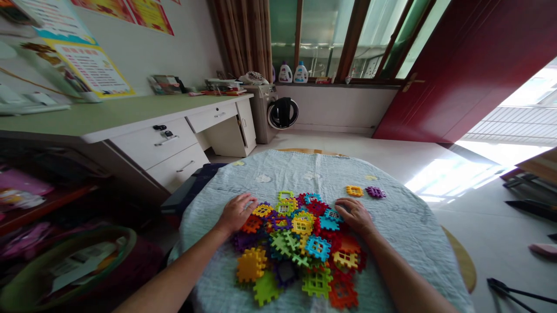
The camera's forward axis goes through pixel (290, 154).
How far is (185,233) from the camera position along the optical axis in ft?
1.15

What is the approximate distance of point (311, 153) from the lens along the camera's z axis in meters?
0.77

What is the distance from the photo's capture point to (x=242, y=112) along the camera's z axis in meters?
1.17

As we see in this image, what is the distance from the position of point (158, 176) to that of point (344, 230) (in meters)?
0.76

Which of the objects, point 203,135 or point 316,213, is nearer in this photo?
point 316,213

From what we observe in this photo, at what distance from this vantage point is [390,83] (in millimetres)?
1650

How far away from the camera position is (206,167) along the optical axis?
2.079ft

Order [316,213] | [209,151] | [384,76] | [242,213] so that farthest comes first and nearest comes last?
[384,76]
[209,151]
[316,213]
[242,213]

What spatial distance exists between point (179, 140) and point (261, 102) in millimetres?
1033

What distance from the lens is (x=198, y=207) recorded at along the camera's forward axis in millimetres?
423

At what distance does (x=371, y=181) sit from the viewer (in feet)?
1.91

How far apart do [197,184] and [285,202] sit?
0.37m

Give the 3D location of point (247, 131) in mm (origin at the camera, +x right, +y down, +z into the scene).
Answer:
(-412, -289, 1298)

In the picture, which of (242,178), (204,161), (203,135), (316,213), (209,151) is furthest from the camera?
(209,151)

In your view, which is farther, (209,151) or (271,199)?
(209,151)

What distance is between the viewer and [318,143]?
188.3 cm

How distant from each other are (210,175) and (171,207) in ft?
0.61

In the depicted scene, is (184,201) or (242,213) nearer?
(242,213)

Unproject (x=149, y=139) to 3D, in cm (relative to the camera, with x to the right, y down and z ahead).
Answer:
(-54.0, -7.5, 51.6)

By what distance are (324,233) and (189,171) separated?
747mm

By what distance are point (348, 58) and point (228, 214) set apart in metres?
2.33

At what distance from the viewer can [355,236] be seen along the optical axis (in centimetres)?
35.2

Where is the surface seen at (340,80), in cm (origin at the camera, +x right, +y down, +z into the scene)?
(66.5, -131.6, 179.7)
